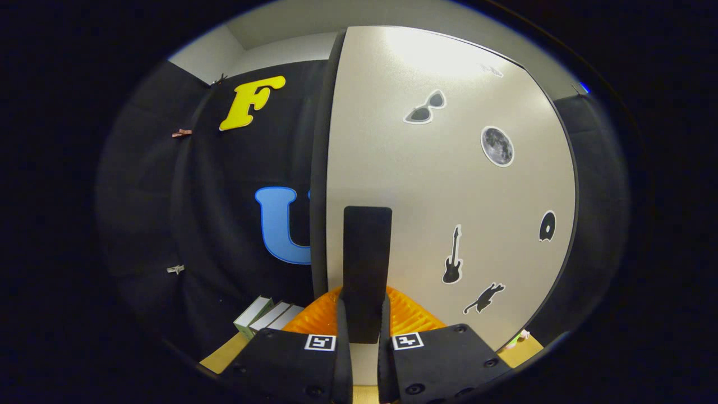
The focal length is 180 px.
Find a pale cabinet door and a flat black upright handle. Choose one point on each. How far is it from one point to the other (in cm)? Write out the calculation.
Pale cabinet door: at (449, 185), depth ≈ 13.7 cm
Flat black upright handle: at (367, 252), depth ≈ 10.9 cm
Gap in the image plane ≈ 8.5 cm
Depth gap = 13.7 − 10.9 = 2.8 cm
Straight-line distance = √(gap in the image plane² + depth gap²) = √(8.5² + 2.8²) = 8.9 cm
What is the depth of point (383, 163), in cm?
13.8
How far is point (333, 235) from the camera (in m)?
0.141
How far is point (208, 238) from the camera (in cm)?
52.5
